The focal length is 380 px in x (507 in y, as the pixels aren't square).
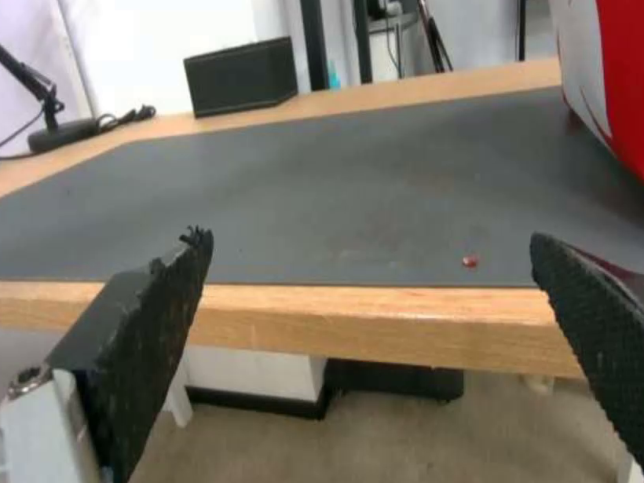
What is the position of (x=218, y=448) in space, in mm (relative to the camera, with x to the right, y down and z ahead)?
(-323, 488, 1229)

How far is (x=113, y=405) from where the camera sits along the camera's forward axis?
0.259 feet

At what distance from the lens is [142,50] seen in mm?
1020

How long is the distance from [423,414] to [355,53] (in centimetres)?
110.0

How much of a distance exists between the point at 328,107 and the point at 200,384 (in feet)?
3.273

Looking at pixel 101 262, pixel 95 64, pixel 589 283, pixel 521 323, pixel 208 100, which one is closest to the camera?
pixel 589 283

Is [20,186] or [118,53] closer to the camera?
[20,186]

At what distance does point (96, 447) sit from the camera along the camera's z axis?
77mm

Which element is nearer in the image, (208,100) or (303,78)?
(208,100)

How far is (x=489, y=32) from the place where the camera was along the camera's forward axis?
109.96 inches

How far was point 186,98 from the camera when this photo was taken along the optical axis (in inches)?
40.37

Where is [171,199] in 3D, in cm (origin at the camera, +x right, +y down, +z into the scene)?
(-16.7, -3.5, 43.8)

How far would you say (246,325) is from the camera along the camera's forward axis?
269 mm

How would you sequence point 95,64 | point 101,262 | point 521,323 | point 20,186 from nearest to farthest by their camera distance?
point 521,323 → point 101,262 → point 20,186 → point 95,64

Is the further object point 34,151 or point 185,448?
point 185,448

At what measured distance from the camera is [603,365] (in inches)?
3.57

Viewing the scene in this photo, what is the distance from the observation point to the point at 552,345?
20.5cm

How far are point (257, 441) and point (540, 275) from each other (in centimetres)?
120.9

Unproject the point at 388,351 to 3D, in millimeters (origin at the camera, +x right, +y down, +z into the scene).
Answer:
(42, 52, 242)

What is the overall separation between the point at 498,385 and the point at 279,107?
0.911 m

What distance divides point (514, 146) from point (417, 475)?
0.835m

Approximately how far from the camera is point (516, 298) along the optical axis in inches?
8.53

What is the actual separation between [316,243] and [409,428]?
37.67 inches
